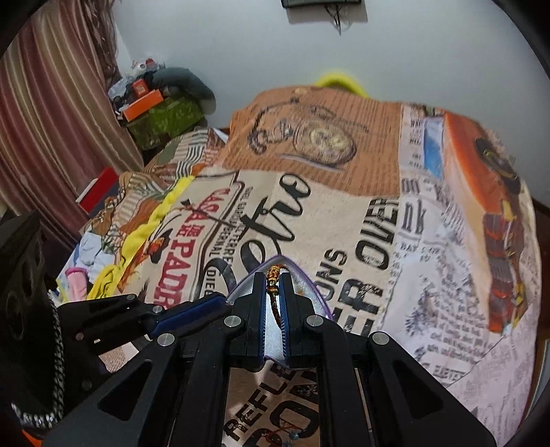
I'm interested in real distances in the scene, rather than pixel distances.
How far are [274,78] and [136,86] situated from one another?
0.886m

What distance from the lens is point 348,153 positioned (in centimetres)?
37.3

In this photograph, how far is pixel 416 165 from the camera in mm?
345

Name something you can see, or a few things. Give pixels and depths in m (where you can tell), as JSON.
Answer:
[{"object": "silver chain", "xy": [58, 360]}, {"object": "braided cord", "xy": [275, 309]}, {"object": "dish", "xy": [304, 275], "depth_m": 0.172}]

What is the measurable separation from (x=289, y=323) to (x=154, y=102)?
1501 mm

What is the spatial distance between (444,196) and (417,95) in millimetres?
993

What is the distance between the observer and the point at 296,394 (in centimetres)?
13.7

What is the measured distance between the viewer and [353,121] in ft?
1.431

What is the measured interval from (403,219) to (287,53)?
1.199m

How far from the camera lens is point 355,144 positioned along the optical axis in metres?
0.395

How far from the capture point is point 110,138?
1232 mm

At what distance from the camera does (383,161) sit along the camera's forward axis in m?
0.355

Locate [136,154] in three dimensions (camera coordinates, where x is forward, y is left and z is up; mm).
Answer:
(1441, 1084, 599)

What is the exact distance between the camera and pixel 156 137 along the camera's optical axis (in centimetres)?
126.5

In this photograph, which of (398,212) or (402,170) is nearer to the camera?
(398,212)

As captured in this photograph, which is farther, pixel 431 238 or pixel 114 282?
pixel 114 282

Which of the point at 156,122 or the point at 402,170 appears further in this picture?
the point at 156,122

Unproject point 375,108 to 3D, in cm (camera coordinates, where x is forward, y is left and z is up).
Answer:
(43.7, -27.8, 30.7)
